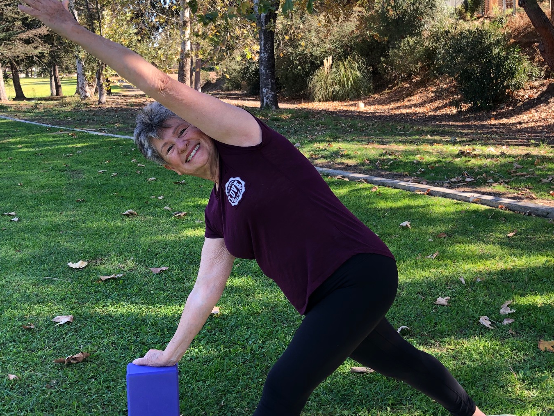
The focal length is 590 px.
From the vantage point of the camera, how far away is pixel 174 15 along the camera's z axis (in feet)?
64.1

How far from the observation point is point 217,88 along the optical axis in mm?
34220

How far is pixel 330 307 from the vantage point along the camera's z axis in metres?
2.01

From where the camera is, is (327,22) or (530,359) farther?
(327,22)

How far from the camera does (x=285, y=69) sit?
80.2 ft

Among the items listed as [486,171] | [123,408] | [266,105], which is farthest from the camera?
[266,105]

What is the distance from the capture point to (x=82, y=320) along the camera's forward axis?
409cm

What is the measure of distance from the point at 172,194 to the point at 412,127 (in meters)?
8.12

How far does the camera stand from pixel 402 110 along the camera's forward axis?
62.1ft

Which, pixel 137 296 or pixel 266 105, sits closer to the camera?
pixel 137 296

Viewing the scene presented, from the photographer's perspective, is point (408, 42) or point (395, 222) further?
point (408, 42)

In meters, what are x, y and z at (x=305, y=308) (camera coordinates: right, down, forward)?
(0.10, 0.35, 2.09)

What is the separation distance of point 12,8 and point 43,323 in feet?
88.1

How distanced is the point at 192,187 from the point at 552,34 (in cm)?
1192

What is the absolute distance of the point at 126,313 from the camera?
164 inches

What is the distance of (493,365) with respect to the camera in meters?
3.43

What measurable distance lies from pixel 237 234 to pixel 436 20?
22.4 meters

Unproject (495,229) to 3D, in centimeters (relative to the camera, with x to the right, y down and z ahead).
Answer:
(210, 21, 567)

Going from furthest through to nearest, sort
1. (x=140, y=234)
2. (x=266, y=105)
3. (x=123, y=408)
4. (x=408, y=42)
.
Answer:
(x=408, y=42) > (x=266, y=105) > (x=140, y=234) > (x=123, y=408)

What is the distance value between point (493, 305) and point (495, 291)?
231 millimetres

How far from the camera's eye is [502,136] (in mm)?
12081

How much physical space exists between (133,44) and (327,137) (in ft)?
33.6

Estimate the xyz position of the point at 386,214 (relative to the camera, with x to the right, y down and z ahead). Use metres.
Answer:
(1.18, 0.06, 6.35)
